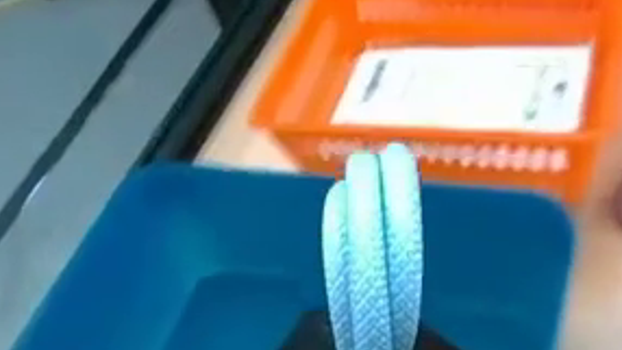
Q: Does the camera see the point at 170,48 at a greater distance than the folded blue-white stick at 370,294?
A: yes
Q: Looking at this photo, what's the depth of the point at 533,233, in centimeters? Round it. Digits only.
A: 24
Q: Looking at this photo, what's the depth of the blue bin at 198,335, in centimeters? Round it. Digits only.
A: 32
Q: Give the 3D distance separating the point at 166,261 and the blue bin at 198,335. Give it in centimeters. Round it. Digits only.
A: 4
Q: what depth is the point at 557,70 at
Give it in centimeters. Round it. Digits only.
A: 34
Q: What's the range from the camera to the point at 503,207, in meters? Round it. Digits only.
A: 0.24
